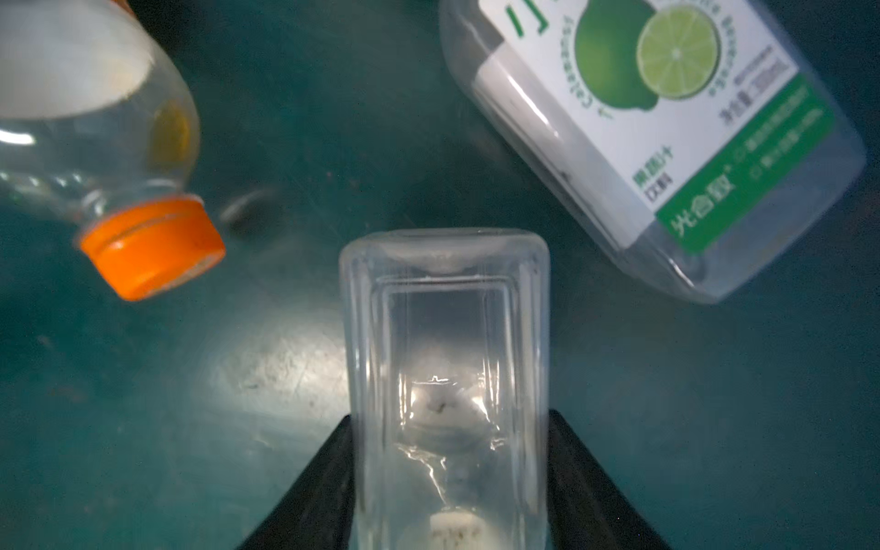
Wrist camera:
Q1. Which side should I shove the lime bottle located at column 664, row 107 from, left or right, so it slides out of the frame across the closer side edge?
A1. left

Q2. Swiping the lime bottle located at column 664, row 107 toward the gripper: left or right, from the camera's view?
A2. left

